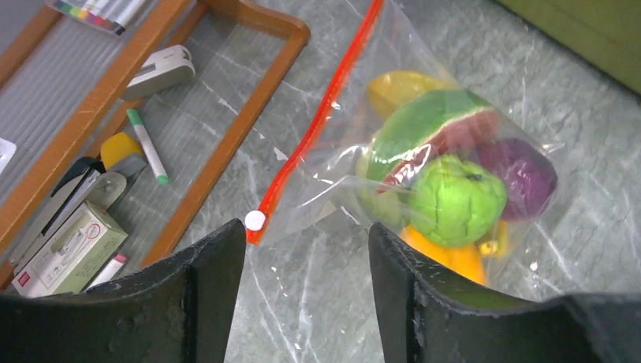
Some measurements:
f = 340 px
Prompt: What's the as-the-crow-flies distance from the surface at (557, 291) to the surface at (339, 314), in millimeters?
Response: Approximately 210 millimeters.

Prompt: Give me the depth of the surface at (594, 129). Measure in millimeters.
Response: Close to 361 millimeters.

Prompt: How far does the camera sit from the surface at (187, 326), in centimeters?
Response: Its depth is about 7.8 centimeters.

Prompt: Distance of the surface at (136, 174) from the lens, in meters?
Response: 0.435 meters from the camera.

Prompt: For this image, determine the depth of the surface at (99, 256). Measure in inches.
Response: Looks like 14.8 inches.

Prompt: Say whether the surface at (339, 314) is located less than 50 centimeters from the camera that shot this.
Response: yes

